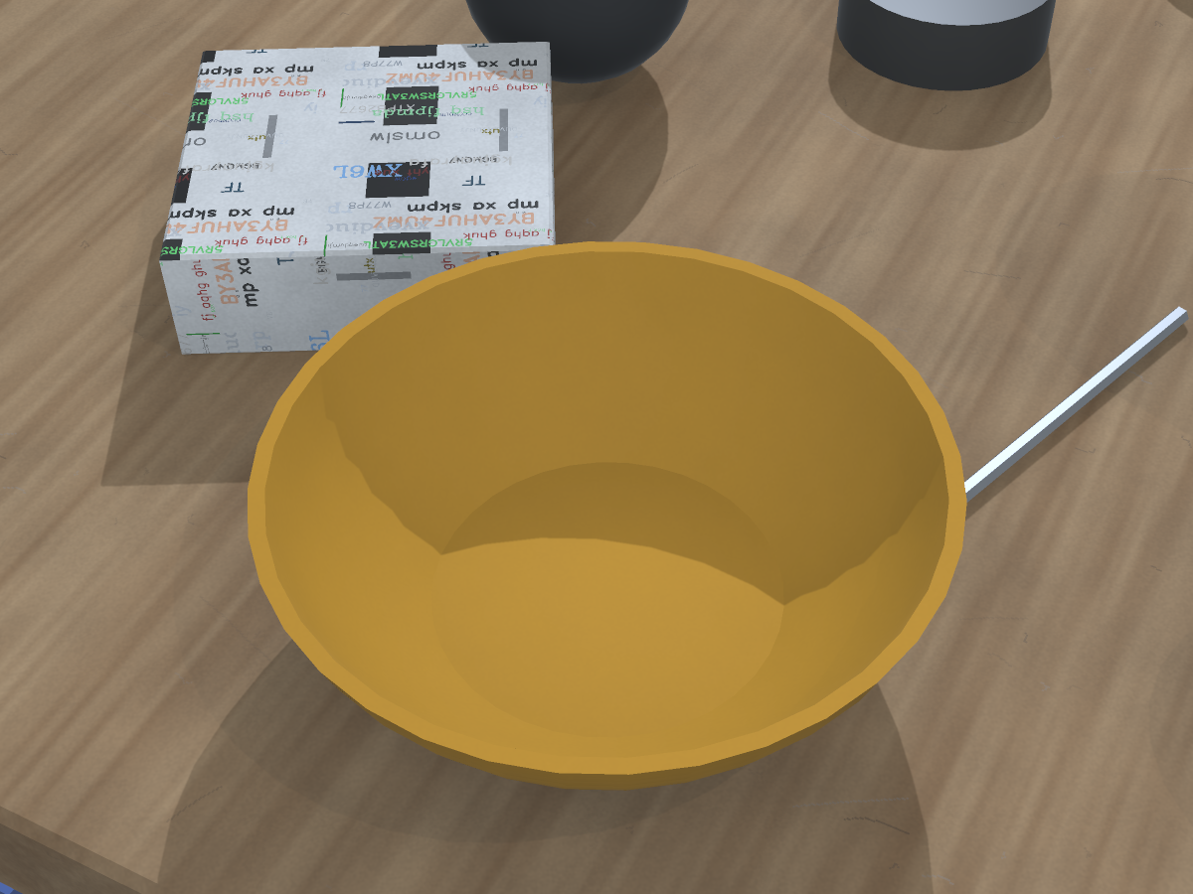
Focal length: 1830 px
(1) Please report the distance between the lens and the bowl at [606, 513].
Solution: About 0.354 m from the camera.
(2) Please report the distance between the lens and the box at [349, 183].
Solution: About 0.387 m from the camera.
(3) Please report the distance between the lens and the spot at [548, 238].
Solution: About 0.374 m from the camera.
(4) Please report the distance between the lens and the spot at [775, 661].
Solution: About 0.327 m from the camera.
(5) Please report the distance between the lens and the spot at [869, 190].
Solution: About 0.427 m from the camera.
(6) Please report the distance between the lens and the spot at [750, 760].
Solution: About 0.283 m from the camera.
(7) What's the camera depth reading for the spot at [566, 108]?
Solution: 0.451 m, roughly.
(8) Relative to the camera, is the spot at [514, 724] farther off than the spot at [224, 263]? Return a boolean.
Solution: false
